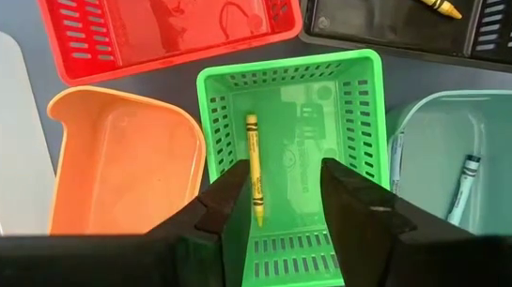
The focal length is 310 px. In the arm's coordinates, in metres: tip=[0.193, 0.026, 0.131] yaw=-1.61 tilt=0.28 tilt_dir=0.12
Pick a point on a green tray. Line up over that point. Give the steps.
Green tray: at (312, 95)
Going straight down, the gripper lands at: (276, 134)
Error right in the picture ≈ 0.028 m
Error up in the picture ≈ 0.031 m
Picture right, in the arm's axes = (cos(yaw), sin(yaw)) = (cos(-1.61), sin(-1.61)) = (-0.039, -0.999)
Picture up, in the arm's axes = (-sin(yaw), cos(yaw)) = (0.999, -0.039)
Move = error right × picture right + error up × picture up = 0.028 × (-0.039, -0.999) + 0.031 × (0.999, -0.039) = (0.030, -0.029) m
Goal = tip + move = (0.193, 0.026) + (0.030, -0.029) = (0.223, -0.003) m
Distance to move = √(0.030² + (-0.029)²) = 0.042 m
Lined up before moving (within 0.02 m)? 0.042 ≥ 0.02, so no
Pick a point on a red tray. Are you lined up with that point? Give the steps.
Red tray: at (143, 14)
Going straight down, the gripper lands at: (276, 134)
Error right in the picture ≈ -0.104 m
Error up in the picture ≈ 0.092 m
Picture right, in the arm's axes = (cos(yaw), sin(yaw)) = (cos(-1.61), sin(-1.61)) = (-0.039, -0.999)
Picture up, in the arm's axes = (-sin(yaw), cos(yaw)) = (0.999, -0.039)
Move = error right × picture right + error up × picture up = -0.104 × (-0.039, -0.999) + 0.092 × (0.999, -0.039) = (0.096, 0.100) m
Goal = tip + move = (0.193, 0.026) + (0.096, 0.100) = (0.289, 0.126) m
Distance to move = √(0.096² + 0.100²) = 0.139 m
Lined up (within 0.02 m)? 0.139 ≥ 0.02, so no
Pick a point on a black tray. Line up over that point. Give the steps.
Black tray: at (363, 14)
Going straight down, the gripper lands at: (276, 134)
Error right in the picture ≈ 0.064 m
Error up in the picture ≈ 0.093 m
Picture right, in the arm's axes = (cos(yaw), sin(yaw)) = (cos(-1.61), sin(-1.61)) = (-0.039, -0.999)
Picture up, in the arm's axes = (-sin(yaw), cos(yaw)) = (0.999, -0.039)
Move = error right × picture right + error up × picture up = 0.064 × (-0.039, -0.999) + 0.093 × (0.999, -0.039) = (0.090, -0.068) m
Goal = tip + move = (0.193, 0.026) + (0.090, -0.068) = (0.283, -0.042) m
Distance to move = √(0.090² + (-0.068)²) = 0.113 m
Lined up before moving (within 0.02 m)? 0.113 ≥ 0.02, so no
